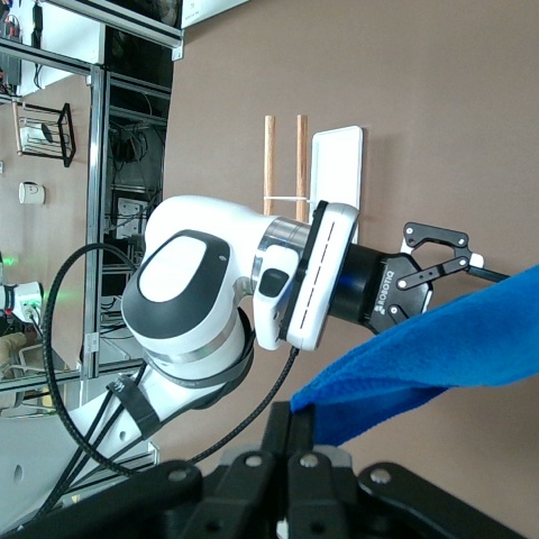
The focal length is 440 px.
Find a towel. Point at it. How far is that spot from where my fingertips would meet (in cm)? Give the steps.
Where the fingertips would meet: pixel (295, 429), depth ≈ 16.4 cm
Towel: pixel (502, 334), depth ≈ 20.5 cm
Forward = object depth − fingertip depth = 20.5 − 16.4 = 4.1 cm
Right of the fingertips ≈ 9.5 cm
Down from the fingertips ≈ -3.0 cm
Total distance = √(forward² + right² + down²) = √(4.1² + 9.5² + (-3.0)²) = 10.8 cm
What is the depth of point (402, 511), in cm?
9.7
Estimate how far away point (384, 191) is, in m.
0.677
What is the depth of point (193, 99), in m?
1.088
